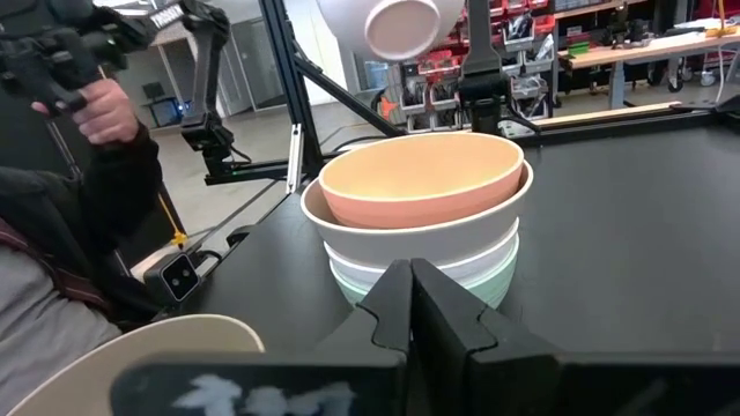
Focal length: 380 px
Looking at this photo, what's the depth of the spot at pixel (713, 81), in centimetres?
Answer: 313.7 centimetres
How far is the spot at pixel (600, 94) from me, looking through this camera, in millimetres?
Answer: 3396 millimetres
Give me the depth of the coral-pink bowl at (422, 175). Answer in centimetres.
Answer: 32.2 centimetres
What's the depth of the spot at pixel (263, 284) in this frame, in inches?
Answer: 16.9 inches
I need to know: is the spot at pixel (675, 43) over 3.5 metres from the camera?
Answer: no
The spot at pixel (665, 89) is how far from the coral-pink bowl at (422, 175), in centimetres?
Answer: 409.9 centimetres
